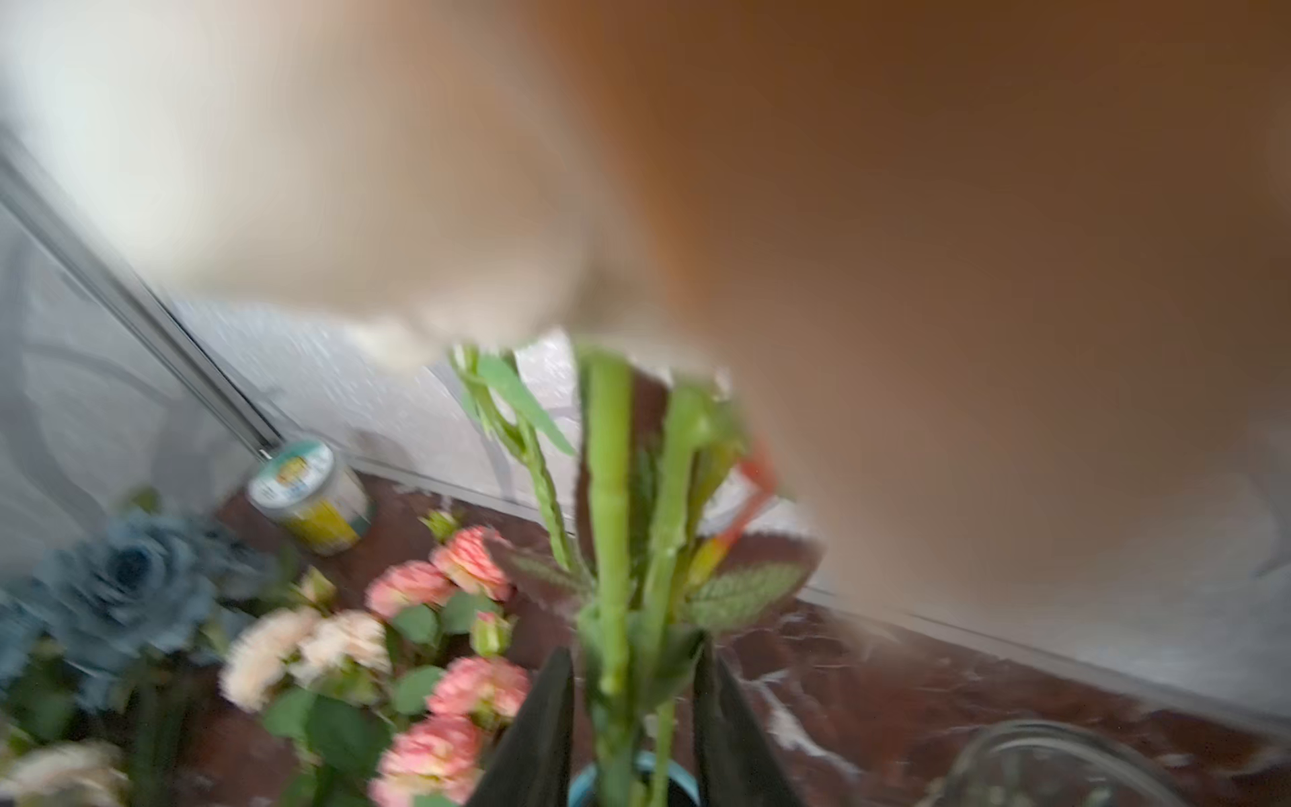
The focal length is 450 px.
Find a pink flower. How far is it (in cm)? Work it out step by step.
Position in the image: (464, 561)
Opposite edges: (453, 537), (511, 588)
Span in the image = √((511 − 453)² + (588 − 537)²) = 77 px
Real span ≈ 7.2 cm
Depth = focal length × real span ÷ span in the image = 450 × 7.2 ÷ 77 = 42.1 cm
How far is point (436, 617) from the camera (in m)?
0.400
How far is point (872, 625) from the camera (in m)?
0.402
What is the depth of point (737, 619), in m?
0.103
